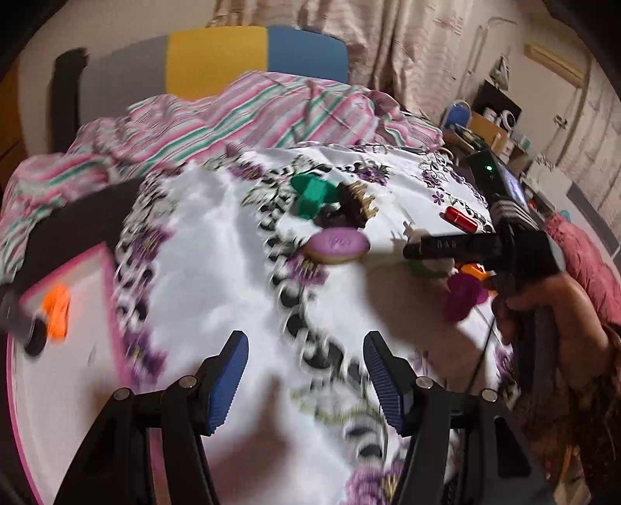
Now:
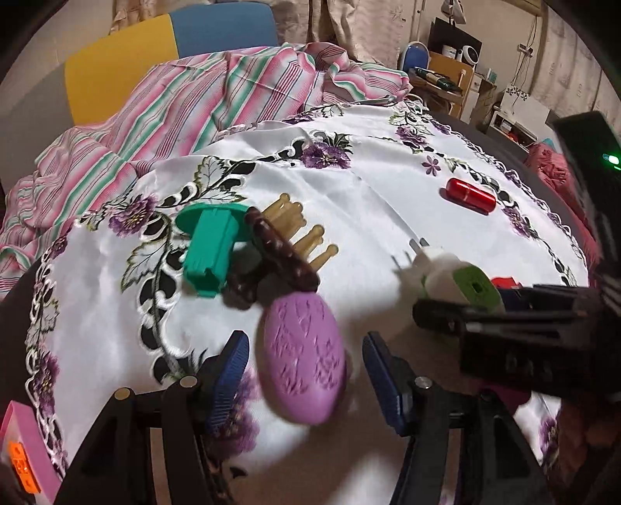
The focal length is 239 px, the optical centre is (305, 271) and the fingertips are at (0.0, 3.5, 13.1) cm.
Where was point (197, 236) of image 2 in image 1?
[309, 187]
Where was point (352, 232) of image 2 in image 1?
[380, 214]
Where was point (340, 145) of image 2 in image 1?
[383, 172]
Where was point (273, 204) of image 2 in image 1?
[353, 183]
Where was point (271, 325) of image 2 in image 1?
[335, 236]
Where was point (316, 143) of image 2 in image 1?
[368, 167]
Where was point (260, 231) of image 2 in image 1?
[349, 190]
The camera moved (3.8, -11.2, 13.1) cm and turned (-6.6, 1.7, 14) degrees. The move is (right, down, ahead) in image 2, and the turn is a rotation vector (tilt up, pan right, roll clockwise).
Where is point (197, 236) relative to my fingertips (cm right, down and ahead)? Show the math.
In image 1: (309, 187)
Lens distortion: too large to triangulate
Depth by eye ~ 14.1 cm
Right of the camera ~ -6.9 cm
Down from the camera ~ -2.3 cm
From the fingertips = (right, down, depth) - fingertips = (-6.9, -2.3, 14.1) - (0.0, 3.5, 13.1) = (-6.9, -5.8, 1.0) cm
Between the fingers? no
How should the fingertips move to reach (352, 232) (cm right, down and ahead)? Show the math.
In image 1: (380, 214)
Lens distortion: too large to triangulate
Depth by eye ~ 19.4 cm
Right of the camera ~ 3.9 cm
Down from the camera ~ -3.3 cm
From the fingertips = (right, down, depth) - fingertips = (3.9, -3.3, 19.4) - (0.0, 3.5, 13.1) = (3.9, -6.8, 6.3) cm
Between the fingers? no
